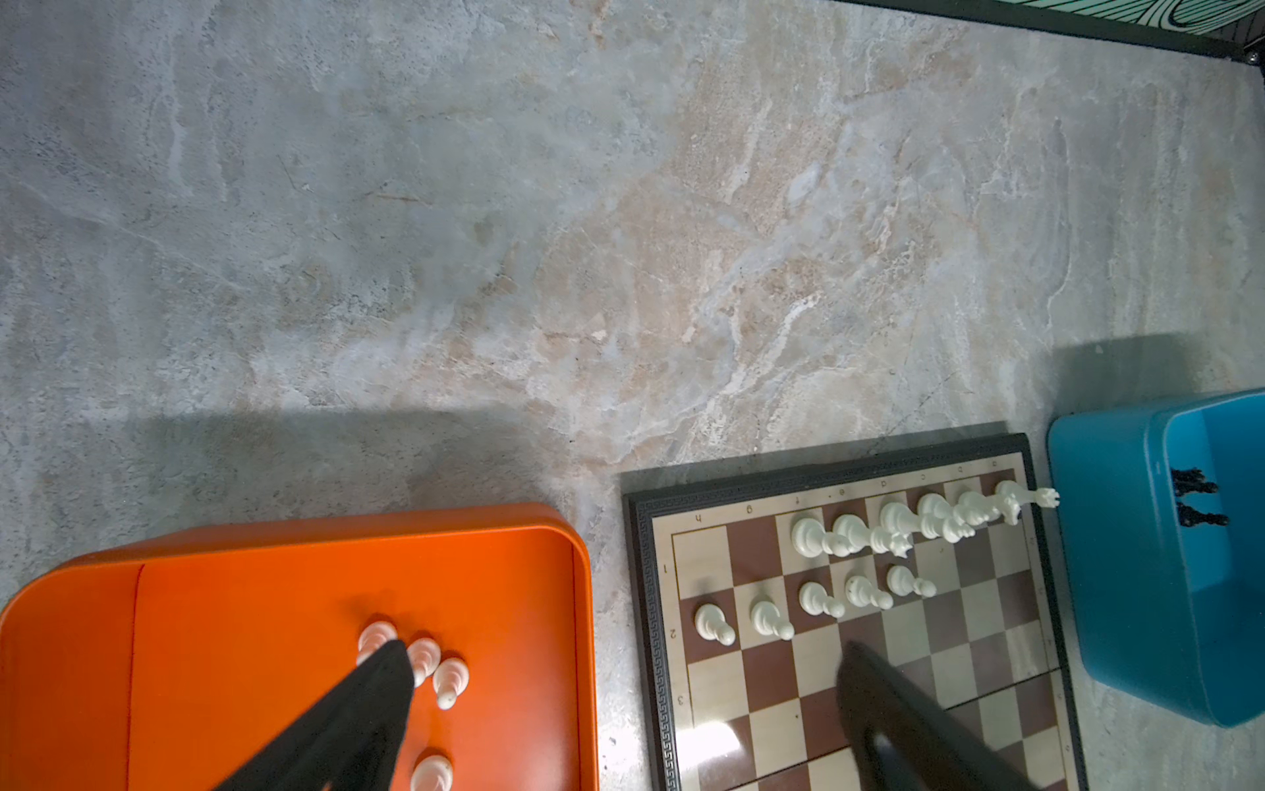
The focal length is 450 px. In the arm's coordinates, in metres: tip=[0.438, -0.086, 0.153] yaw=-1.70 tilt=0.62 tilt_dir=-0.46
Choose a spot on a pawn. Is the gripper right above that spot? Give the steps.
Pawn: pixel (450, 673)
Where the gripper would land: (556, 545)
Error right in the picture ≈ -0.048 m
Error up in the picture ≈ -0.051 m
Picture right, in the arm's axes = (cos(yaw), sin(yaw)) = (cos(-1.70), sin(-1.70)) = (-0.129, -0.992)
Picture up, in the arm's axes = (-sin(yaw), cos(yaw)) = (0.992, -0.129)
Move = error right · picture right + error up · picture up = -0.048 · (-0.129, -0.992) + (-0.051) · (0.992, -0.129) = (-0.044, 0.054) m
Goal = tip + move = (0.438, -0.086) + (-0.044, 0.054) = (0.394, -0.032) m
Distance to move = √((-0.044)² + 0.054²) = 0.070 m
Lined up (within 0.02 m)? 0.070 ≥ 0.02, so no
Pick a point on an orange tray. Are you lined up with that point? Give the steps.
Orange tray: pixel (173, 646)
Where the gripper would land: (556, 545)
Error right in the picture ≈ -0.160 m
Error up in the picture ≈ -0.032 m
Picture right, in the arm's axes = (cos(yaw), sin(yaw)) = (cos(-1.70), sin(-1.70)) = (-0.129, -0.992)
Picture up, in the arm's axes = (-sin(yaw), cos(yaw)) = (0.992, -0.129)
Move = error right · picture right + error up · picture up = -0.160 · (-0.129, -0.992) + (-0.032) · (0.992, -0.129) = (-0.011, 0.163) m
Goal = tip + move = (0.438, -0.086) + (-0.011, 0.163) = (0.427, 0.077) m
Distance to move = √((-0.011)² + 0.163²) = 0.163 m
Lined up (within 0.02 m)? 0.163 ≥ 0.02, so no
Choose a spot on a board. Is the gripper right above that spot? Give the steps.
Board: pixel (744, 726)
Where the gripper would land: (556, 545)
Error right in the picture ≈ 0.099 m
Error up in the picture ≈ -0.089 m
Picture right, in the arm's axes = (cos(yaw), sin(yaw)) = (cos(-1.70), sin(-1.70)) = (-0.129, -0.992)
Picture up, in the arm's axes = (-sin(yaw), cos(yaw)) = (0.992, -0.129)
Move = error right · picture right + error up · picture up = 0.099 · (-0.129, -0.992) + (-0.089) · (0.992, -0.129) = (-0.101, -0.087) m
Goal = tip + move = (0.438, -0.086) + (-0.101, -0.087) = (0.337, -0.173) m
Distance to move = √((-0.101)² + (-0.087)²) = 0.133 m
Lined up (within 0.02 m)? 0.133 ≥ 0.02, so no
